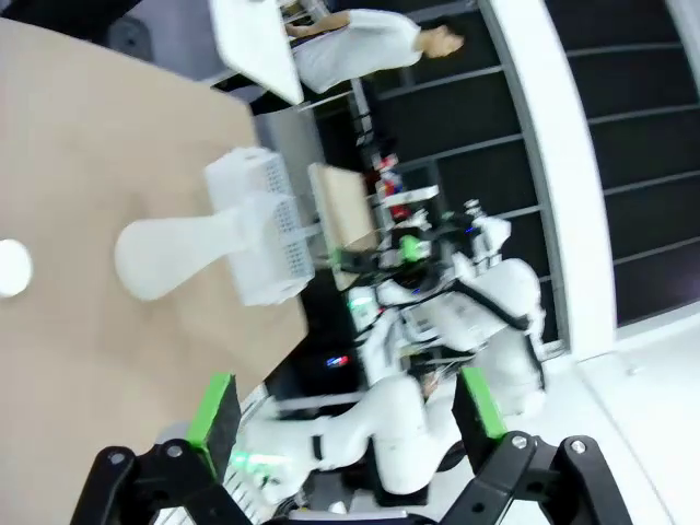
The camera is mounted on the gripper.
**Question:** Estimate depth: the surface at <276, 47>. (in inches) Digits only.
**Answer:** 48.5

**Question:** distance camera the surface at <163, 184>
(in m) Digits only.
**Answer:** 0.552

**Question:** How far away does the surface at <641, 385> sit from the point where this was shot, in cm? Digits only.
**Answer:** 312.3

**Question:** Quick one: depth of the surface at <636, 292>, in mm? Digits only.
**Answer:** 3977

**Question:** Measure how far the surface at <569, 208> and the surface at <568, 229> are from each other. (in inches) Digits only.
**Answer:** 9.1

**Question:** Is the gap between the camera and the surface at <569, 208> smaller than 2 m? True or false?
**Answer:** false

